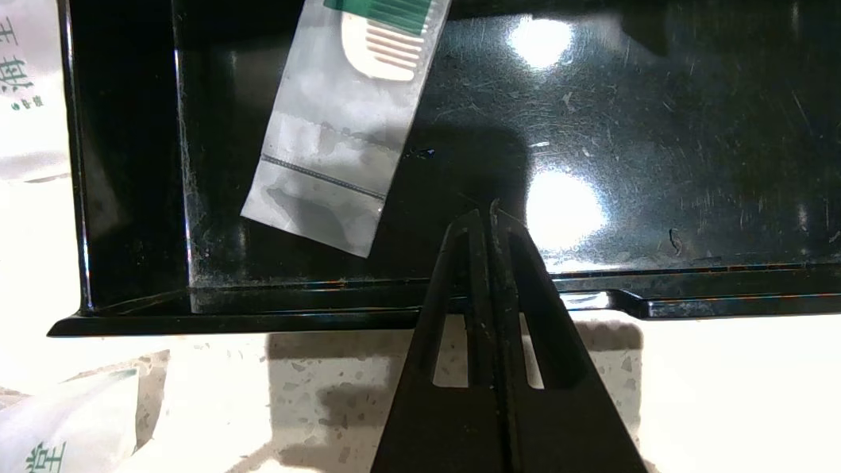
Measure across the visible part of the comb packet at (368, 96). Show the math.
True span ≈ 4.1 cm
Endpoints: (283, 69), (415, 111)
Apparent span = √((415 − 283)² + (111 − 69)²) = 139 px
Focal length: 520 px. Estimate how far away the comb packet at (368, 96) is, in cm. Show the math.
Depth = focal length × true span ÷ apparent span = 520 × 4.1 ÷ 139 = 15.3 cm
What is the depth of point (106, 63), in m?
0.126
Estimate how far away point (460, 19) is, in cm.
14.6
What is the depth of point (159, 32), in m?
0.145
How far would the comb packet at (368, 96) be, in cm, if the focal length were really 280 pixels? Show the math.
Depth = focal length × true span ÷ apparent span = 280 × 4.1 ÷ 139 = 8.3 cm
